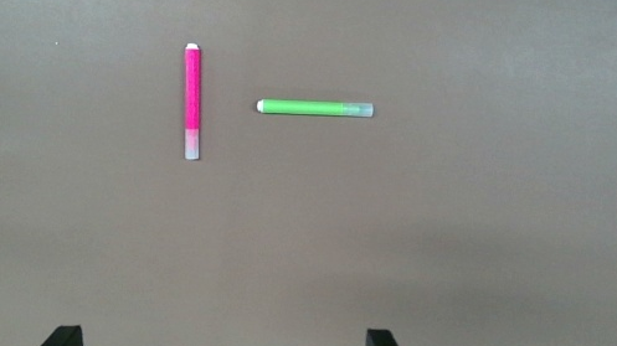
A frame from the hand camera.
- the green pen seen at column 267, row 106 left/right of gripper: right
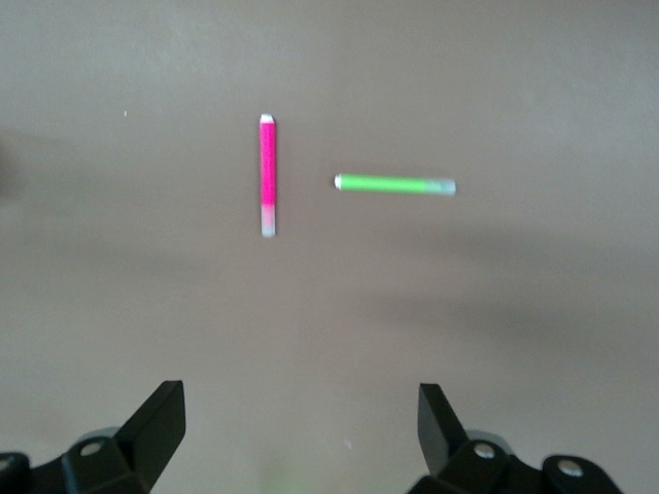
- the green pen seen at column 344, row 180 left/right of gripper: right
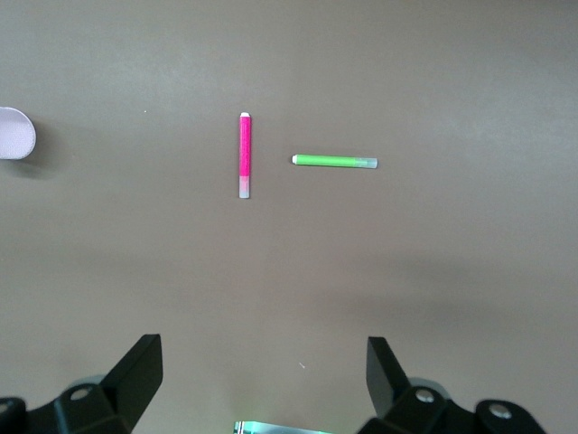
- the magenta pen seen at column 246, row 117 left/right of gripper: left
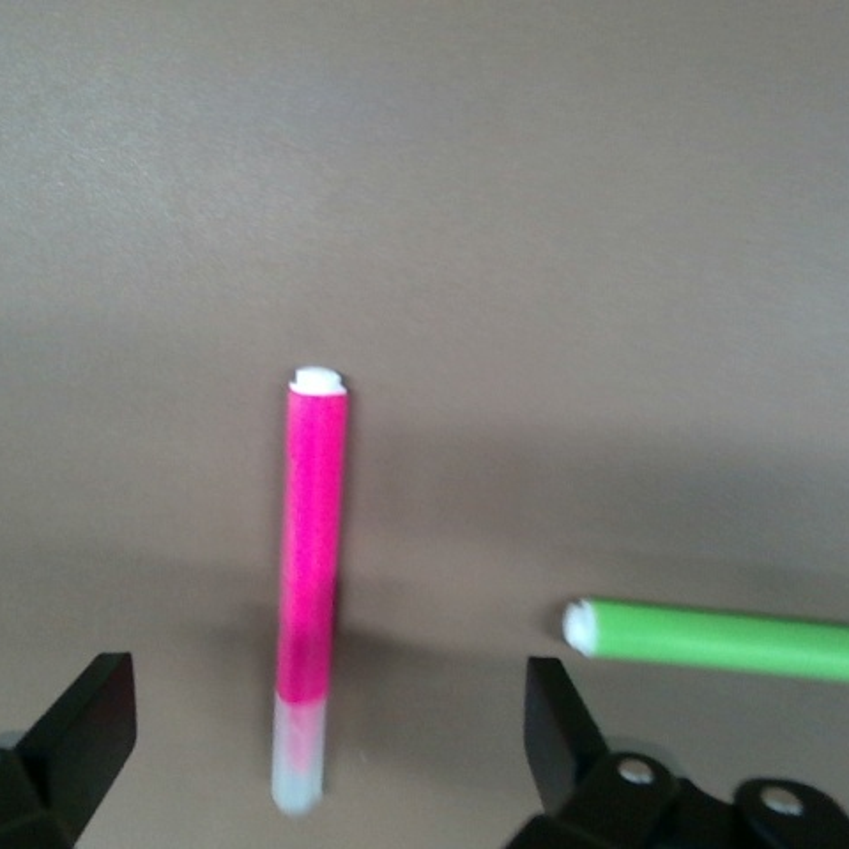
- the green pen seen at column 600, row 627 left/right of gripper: right
